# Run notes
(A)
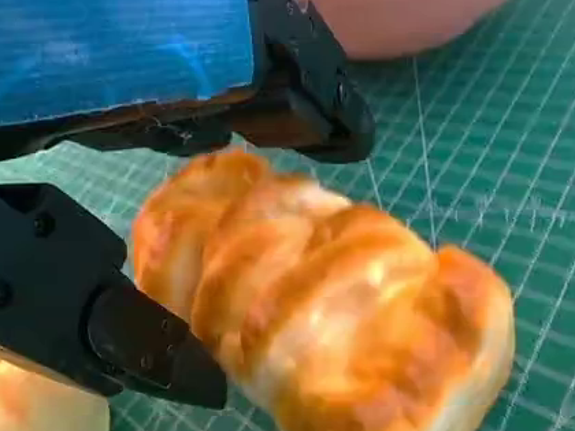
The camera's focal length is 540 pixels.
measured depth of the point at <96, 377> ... 8.6 centimetres
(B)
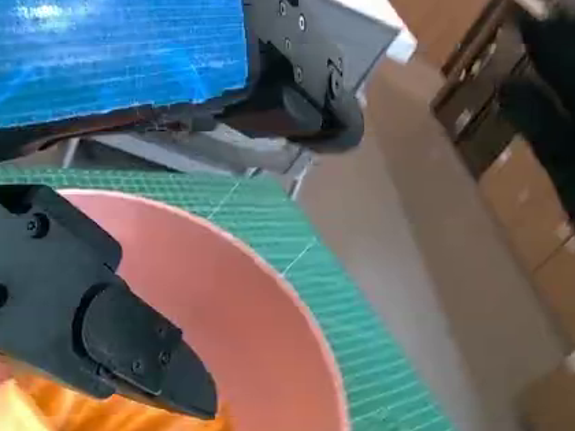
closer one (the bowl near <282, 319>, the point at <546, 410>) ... the bowl near <282, 319>
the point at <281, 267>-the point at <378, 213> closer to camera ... the point at <281, 267>
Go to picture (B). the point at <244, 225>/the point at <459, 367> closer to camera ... the point at <244, 225>
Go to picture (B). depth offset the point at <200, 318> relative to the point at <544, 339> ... -186.5 centimetres
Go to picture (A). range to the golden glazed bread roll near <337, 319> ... 11.7 centimetres
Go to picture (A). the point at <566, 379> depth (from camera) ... 12.9 centimetres
